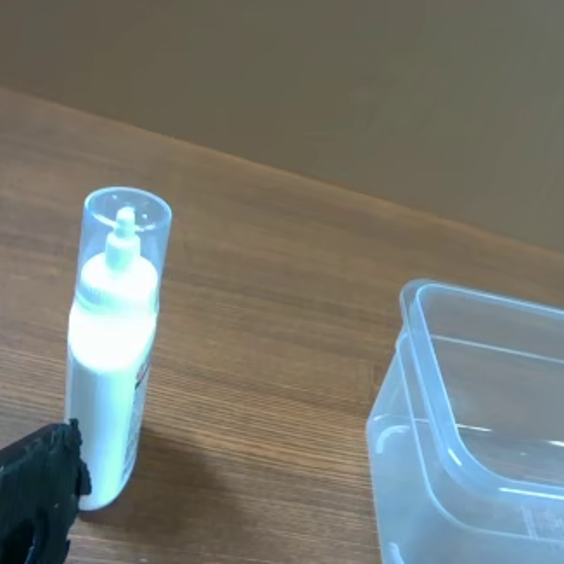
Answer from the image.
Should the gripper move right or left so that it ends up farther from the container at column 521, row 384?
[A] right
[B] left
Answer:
[B]
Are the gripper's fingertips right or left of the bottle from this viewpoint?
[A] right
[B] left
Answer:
[A]
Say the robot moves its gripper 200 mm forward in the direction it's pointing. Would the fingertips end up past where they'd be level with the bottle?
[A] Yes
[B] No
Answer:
[A]
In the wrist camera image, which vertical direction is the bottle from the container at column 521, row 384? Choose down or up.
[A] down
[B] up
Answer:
[B]
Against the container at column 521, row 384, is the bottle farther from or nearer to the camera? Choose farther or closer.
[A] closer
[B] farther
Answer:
[A]
